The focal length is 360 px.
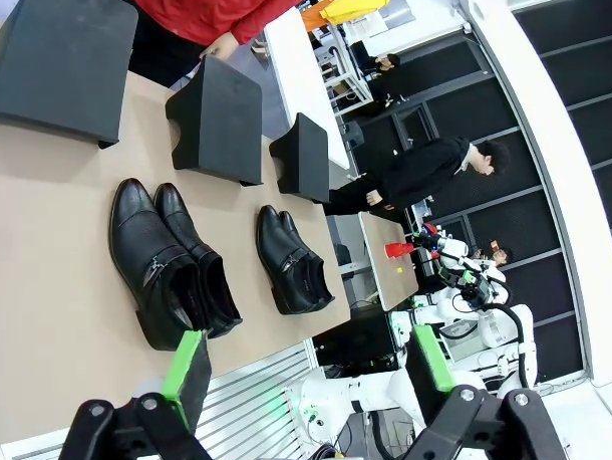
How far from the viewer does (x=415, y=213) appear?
4.570m

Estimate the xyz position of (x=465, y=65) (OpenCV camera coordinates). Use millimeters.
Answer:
(2292, -2387, 4559)

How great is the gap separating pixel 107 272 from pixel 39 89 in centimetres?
27.5

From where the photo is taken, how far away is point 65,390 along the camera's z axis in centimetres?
35.0

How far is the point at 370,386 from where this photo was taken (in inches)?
36.57

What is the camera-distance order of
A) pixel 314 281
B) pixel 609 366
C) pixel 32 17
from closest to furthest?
pixel 32 17, pixel 314 281, pixel 609 366

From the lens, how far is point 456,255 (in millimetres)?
2081

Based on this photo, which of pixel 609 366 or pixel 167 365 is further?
pixel 609 366

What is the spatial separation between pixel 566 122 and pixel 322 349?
399.4 cm

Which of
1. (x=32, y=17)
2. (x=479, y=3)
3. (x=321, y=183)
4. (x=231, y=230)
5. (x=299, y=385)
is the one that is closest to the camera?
(x=32, y=17)

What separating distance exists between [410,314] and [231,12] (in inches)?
73.76

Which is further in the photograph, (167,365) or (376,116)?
(376,116)

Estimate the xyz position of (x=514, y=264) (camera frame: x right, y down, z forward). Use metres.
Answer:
(2.602, 0.424, 4.029)

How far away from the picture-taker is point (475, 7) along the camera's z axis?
13.283 ft

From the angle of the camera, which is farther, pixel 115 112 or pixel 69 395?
pixel 115 112

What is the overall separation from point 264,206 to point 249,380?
43.9 cm

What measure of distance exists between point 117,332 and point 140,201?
19.9 cm

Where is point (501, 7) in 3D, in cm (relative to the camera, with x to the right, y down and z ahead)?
(274.6, -316.6, 394.3)

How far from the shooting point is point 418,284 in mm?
3147

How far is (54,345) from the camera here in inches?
14.20

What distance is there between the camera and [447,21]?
451.7 cm

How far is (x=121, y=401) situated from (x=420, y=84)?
5426 millimetres

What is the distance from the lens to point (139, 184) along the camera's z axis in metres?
0.531
